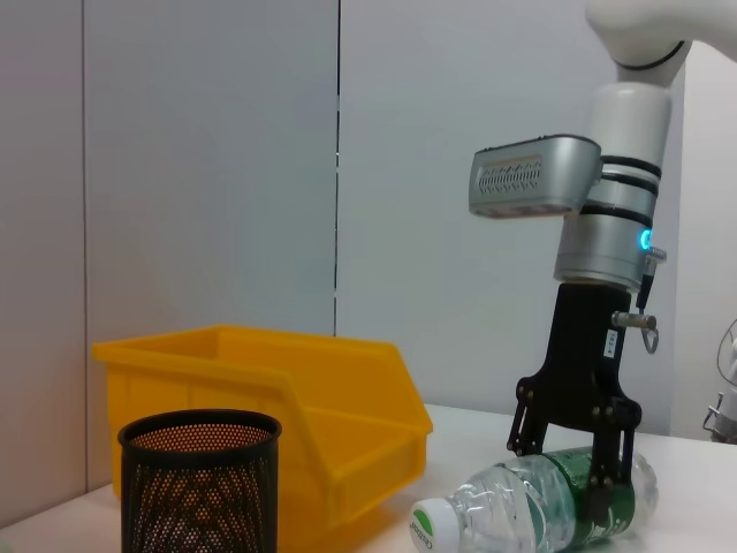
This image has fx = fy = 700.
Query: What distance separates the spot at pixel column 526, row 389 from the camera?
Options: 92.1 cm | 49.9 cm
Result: 49.9 cm
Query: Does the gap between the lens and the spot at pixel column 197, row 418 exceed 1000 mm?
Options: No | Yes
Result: No
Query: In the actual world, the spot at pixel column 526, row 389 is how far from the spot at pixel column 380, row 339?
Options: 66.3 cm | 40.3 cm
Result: 40.3 cm
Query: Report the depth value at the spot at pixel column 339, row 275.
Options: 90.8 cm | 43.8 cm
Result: 90.8 cm
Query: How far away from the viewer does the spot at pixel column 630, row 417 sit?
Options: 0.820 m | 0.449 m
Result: 0.449 m
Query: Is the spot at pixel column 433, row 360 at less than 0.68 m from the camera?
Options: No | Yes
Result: No
